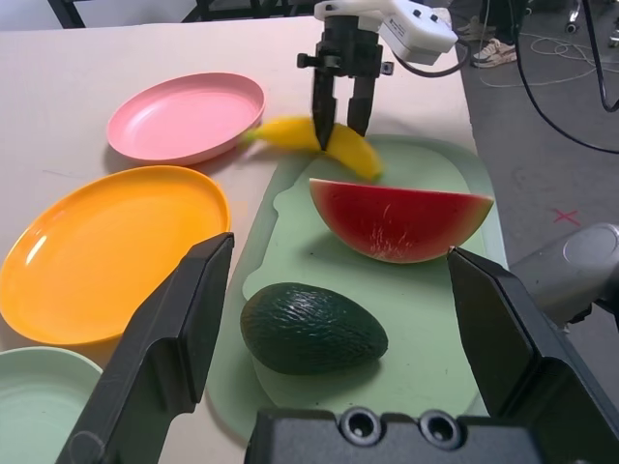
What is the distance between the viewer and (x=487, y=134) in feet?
5.474

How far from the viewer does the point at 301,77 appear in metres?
0.550

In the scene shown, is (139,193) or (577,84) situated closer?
(139,193)

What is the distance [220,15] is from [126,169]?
1646mm

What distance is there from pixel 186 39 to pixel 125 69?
5.09 inches

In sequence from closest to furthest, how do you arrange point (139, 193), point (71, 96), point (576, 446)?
point (576, 446) → point (139, 193) → point (71, 96)

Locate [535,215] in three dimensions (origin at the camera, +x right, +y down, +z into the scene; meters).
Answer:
(0.792, -0.066, 1.328)

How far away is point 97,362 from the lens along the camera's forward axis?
291 mm

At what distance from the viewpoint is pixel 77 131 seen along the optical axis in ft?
1.735

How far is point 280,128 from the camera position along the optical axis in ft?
1.393

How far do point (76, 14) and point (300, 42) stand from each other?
115.0 centimetres

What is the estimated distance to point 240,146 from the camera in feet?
1.523

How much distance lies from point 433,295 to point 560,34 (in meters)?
2.588

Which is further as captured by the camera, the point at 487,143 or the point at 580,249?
the point at 487,143

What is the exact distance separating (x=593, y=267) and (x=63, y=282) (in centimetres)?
56.2

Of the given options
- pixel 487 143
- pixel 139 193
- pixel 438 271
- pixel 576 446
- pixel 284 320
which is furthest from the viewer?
pixel 487 143

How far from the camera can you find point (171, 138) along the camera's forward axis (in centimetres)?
48.5

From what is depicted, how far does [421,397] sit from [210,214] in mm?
249

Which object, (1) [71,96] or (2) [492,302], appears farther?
(1) [71,96]

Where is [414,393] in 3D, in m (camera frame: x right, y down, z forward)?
(0.067, 0.102, 0.243)

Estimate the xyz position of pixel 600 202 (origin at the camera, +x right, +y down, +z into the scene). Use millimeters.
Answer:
(1012, -109, 1315)

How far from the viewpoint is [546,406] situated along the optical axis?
0.080 m

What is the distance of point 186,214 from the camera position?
385mm
